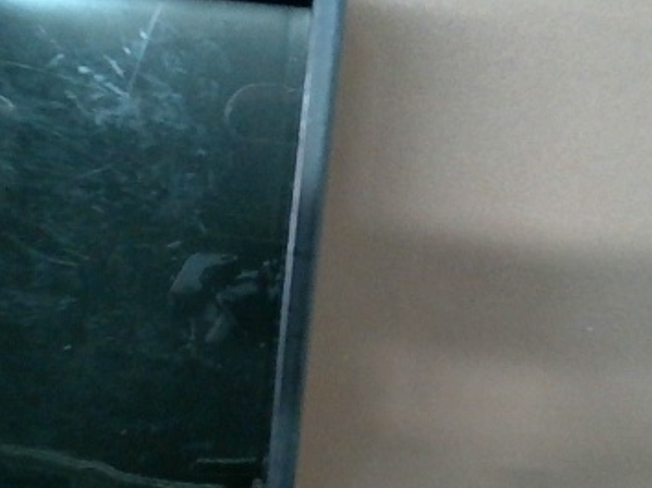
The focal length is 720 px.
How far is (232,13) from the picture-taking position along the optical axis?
186 mm

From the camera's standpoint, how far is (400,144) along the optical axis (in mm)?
190

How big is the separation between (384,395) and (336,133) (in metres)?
0.074

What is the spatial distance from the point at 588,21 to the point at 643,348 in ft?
0.292

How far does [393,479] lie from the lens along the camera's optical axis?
204 mm

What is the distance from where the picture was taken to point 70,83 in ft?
0.626

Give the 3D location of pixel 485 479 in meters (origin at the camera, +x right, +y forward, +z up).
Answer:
(0.046, 0.204, -0.069)

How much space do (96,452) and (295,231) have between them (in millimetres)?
136

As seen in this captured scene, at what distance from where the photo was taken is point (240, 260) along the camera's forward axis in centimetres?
19.6

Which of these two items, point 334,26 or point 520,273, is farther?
point 520,273

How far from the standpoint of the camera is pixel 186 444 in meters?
0.205

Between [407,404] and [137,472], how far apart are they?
0.083m

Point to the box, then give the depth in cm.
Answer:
(2, 220), 19.7 cm

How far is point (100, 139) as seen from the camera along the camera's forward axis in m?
0.193

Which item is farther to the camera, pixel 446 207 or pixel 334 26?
pixel 446 207

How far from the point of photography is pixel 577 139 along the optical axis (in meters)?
0.189

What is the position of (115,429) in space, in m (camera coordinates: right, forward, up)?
(-0.062, 0.205, -0.055)

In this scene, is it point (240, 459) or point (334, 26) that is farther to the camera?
point (240, 459)
